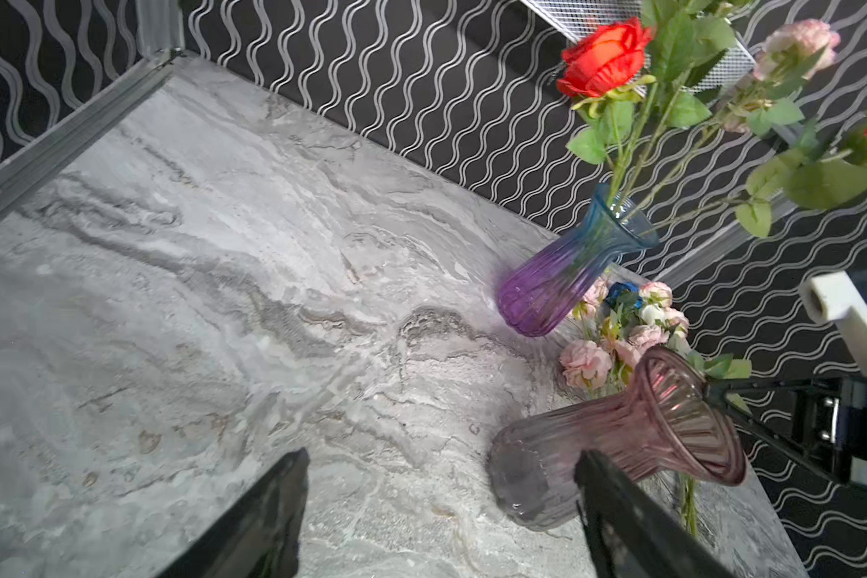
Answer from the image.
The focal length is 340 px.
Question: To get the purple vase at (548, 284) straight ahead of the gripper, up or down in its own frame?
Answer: down

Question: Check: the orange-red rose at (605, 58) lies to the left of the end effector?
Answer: no

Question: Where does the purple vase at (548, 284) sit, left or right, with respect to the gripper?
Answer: right

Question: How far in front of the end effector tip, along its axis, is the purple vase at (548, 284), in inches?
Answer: 15 in

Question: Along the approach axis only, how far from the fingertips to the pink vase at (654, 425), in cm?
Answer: 11 cm

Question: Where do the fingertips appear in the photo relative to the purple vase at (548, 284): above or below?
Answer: below

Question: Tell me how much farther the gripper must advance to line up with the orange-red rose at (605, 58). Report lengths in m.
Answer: 0.30 m

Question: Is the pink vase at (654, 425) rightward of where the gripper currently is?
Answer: yes

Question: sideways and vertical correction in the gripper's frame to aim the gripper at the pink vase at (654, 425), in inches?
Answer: right by 6 in, then down by 4 in

